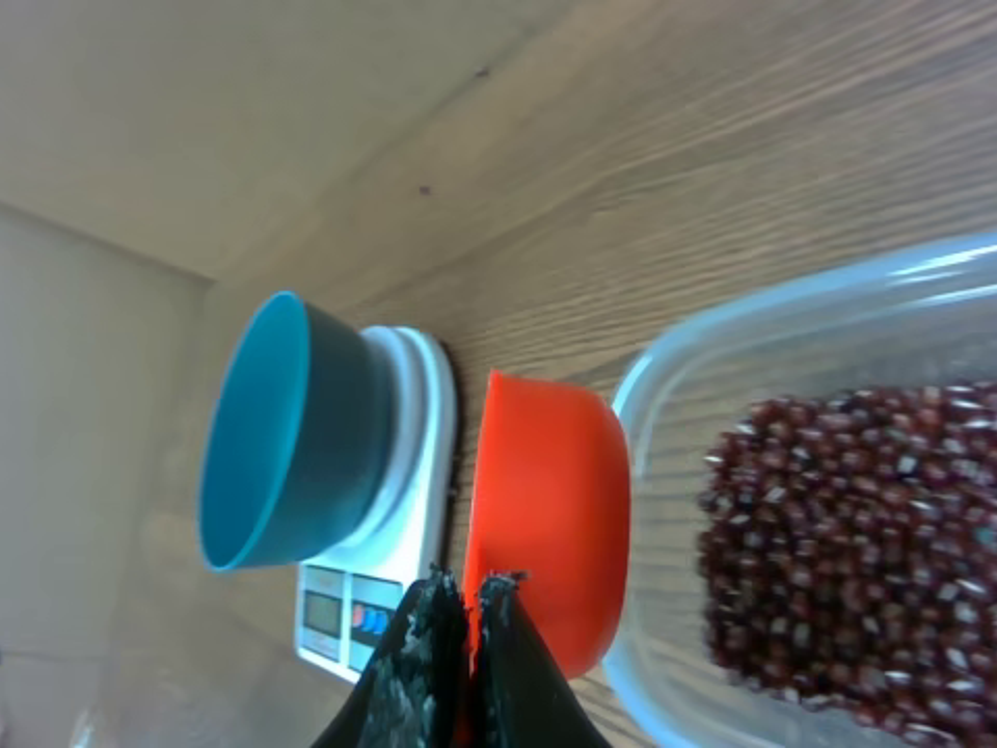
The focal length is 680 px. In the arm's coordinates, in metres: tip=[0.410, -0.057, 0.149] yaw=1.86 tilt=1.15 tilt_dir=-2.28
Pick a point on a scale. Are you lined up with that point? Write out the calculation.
Scale: pixel (354, 580)
Spot straight below the gripper: (876, 655)
Offset right in the picture ≈ -0.302 m
Offset up in the picture ≈ 0.053 m
Picture right, in the arm's axes = (cos(yaw), sin(yaw)) = (cos(1.86), sin(1.86)) = (-0.285, 0.958)
Picture up, in the arm's axes = (-sin(yaw), cos(yaw)) = (-0.958, -0.285)
Move = offset right × picture right + offset up × picture up = -0.302 × (-0.285, 0.958) + 0.053 × (-0.958, -0.285) = (0.035, -0.304) m
New position = tip + move = (0.410, -0.057) + (0.035, -0.304) = (0.445, -0.361) m
Length of the move = √(0.035² + (-0.304)²) = 0.306 m
Lined up (within 0.02 m)? 0.306 ≥ 0.02, so no
